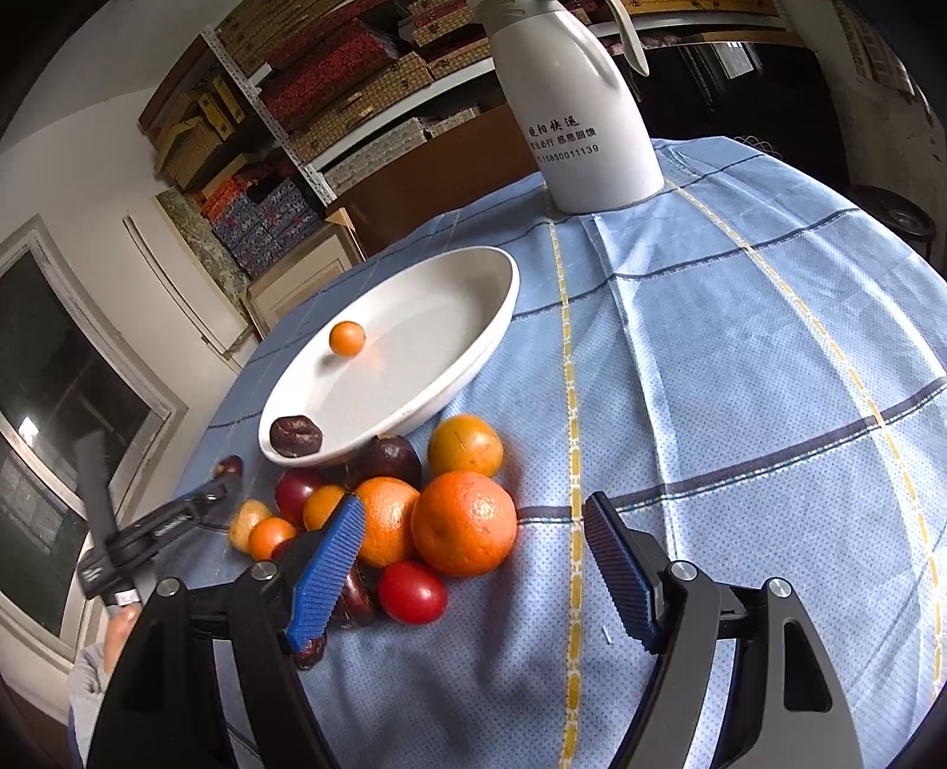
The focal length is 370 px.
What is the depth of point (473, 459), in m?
0.17
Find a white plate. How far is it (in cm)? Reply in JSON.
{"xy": [435, 321], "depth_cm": 31.9}
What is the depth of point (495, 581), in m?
0.14
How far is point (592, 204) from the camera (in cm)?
33.4
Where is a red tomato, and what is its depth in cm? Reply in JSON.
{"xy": [412, 591], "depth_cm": 13.4}
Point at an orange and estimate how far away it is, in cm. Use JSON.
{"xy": [465, 516], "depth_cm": 13.4}
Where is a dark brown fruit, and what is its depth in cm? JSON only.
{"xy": [294, 436], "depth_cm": 23.6}
